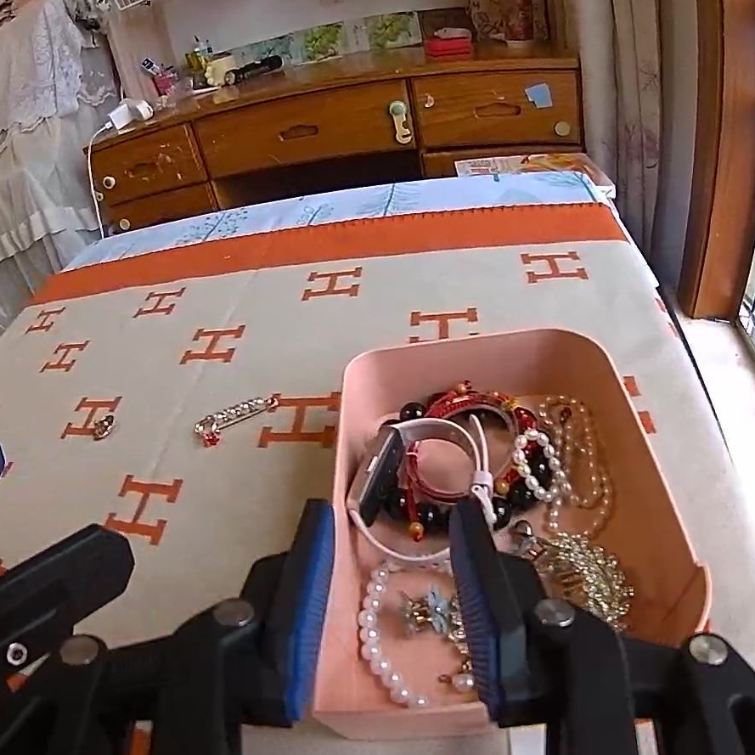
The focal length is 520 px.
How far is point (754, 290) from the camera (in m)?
0.749
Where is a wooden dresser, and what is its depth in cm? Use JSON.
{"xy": [306, 127], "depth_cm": 99.9}
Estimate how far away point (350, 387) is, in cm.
25.1
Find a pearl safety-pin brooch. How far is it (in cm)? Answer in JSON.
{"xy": [240, 411], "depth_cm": 31.2}
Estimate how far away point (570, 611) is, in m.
0.077
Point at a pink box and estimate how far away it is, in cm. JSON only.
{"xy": [532, 365], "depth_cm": 26.7}
